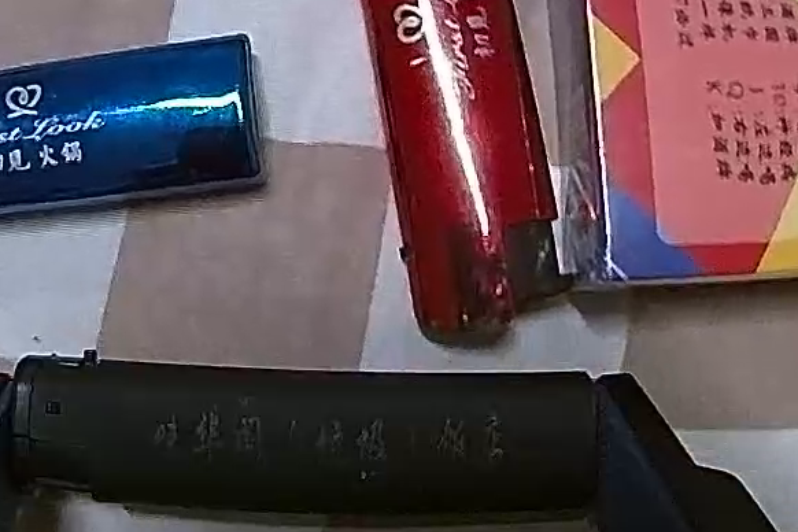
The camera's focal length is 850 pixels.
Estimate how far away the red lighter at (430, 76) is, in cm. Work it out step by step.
Actual span ≈ 2.2 cm
Edges: (375, 86), (525, 60)
Span in pixels = √((525 - 375)² + (86 - 60)²) = 152 px
Depth = focal length · actual span / span in pixels = 850 · 2.2 / 152 = 12.3 cm
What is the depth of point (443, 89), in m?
0.117
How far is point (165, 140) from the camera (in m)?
0.118
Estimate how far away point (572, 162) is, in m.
0.115
